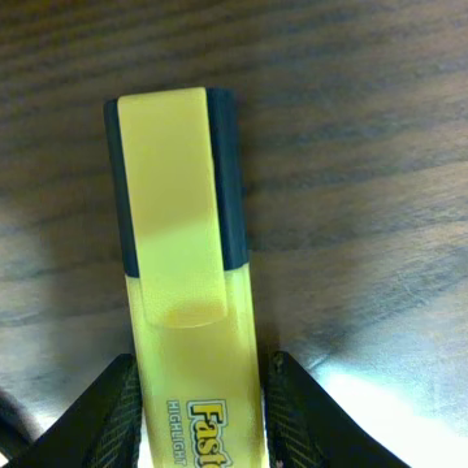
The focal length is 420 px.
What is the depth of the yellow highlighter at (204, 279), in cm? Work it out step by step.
Real span ≈ 2.3 cm
Edges: (127, 287), (248, 275)
Apparent span = √((248 - 127)² + (287 - 275)²) = 122 px
Distance = focal length · real span / apparent span = 420 · 2.3 / 122 = 7.9 cm
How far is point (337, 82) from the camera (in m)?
0.085
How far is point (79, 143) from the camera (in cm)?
9.0
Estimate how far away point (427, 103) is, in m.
0.084
